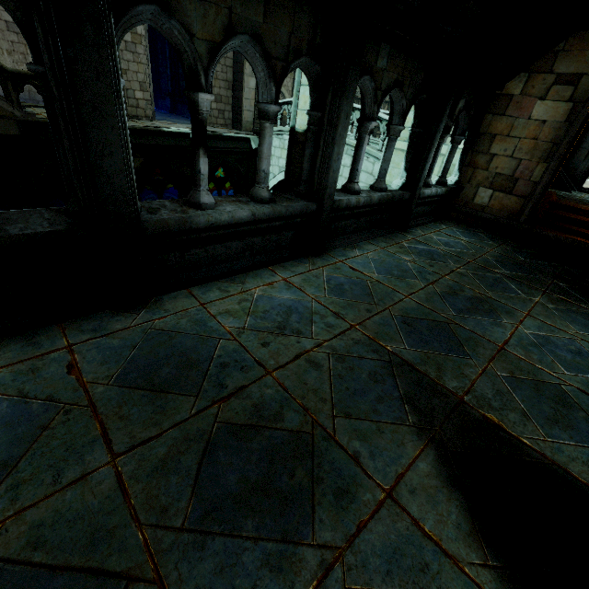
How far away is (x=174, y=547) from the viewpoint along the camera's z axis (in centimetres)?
169

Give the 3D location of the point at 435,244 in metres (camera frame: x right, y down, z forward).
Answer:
(3.33, -1.18, 6.94)

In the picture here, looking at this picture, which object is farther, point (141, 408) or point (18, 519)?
point (141, 408)

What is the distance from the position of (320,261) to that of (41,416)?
4117 millimetres

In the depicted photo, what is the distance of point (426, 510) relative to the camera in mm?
2041

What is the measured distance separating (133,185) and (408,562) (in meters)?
3.80

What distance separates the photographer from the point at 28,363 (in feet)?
8.55

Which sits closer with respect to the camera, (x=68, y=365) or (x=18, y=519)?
(x=18, y=519)

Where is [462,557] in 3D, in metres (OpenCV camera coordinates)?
(1.05, 1.64, 1.84)

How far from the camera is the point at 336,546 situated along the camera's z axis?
1.80 meters

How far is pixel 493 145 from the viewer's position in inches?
326

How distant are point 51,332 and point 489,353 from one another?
193 inches

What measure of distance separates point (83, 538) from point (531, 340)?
16.6 ft

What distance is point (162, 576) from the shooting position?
5.19ft

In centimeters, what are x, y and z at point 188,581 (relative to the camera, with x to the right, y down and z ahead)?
(-57, 154, 158)

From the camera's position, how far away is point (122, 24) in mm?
2533

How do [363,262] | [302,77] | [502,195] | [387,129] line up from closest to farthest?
[302,77]
[363,262]
[387,129]
[502,195]

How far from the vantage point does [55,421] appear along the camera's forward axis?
7.22ft

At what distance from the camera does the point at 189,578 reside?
159cm

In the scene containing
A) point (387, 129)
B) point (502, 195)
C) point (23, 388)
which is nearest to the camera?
point (23, 388)

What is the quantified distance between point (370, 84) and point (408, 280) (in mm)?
3237

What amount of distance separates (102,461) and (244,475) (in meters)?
0.97

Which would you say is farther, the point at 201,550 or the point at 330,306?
the point at 330,306
